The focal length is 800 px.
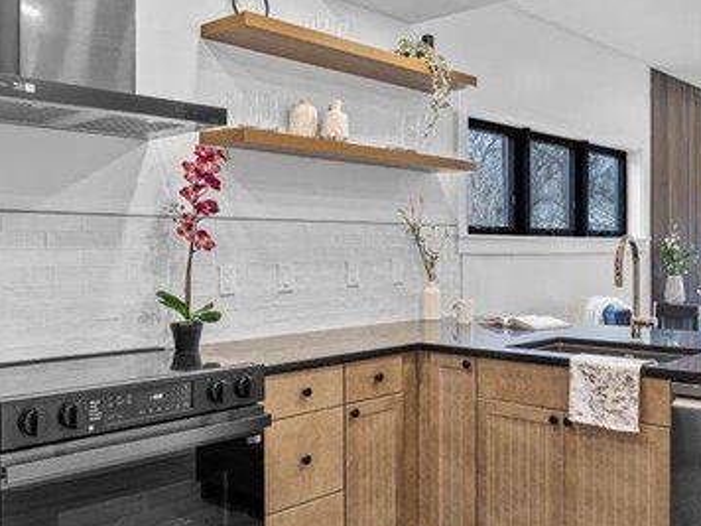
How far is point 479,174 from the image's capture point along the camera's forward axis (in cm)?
474

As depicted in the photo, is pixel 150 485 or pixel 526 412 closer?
pixel 150 485

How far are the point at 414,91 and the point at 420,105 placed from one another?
85 millimetres

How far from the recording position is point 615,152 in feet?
19.5

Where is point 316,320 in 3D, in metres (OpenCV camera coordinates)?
(-0.13, 0.25, 3.61)

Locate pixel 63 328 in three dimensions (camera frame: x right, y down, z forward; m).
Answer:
(-0.94, 0.22, 2.82)

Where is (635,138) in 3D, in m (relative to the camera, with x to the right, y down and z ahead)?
(2.23, -0.97, 6.00)

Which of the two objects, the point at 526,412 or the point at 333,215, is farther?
the point at 333,215

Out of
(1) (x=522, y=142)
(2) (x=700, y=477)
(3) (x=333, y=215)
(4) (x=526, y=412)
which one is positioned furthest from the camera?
(1) (x=522, y=142)

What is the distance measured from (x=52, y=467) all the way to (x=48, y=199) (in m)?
1.03

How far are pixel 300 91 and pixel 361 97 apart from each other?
0.38 meters

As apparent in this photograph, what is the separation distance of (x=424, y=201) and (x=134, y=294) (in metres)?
1.69

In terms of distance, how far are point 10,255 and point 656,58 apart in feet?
16.4

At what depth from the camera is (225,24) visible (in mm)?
3084

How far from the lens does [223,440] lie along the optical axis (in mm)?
2463

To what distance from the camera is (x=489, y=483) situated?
2928 mm

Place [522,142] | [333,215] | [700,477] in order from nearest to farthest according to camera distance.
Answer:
[700,477] < [333,215] < [522,142]

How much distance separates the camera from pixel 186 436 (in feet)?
7.75

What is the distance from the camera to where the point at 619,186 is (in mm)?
5974

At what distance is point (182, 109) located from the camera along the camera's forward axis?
2557 millimetres

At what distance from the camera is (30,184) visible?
2762mm

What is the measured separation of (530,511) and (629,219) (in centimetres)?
376

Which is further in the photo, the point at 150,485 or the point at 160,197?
the point at 160,197
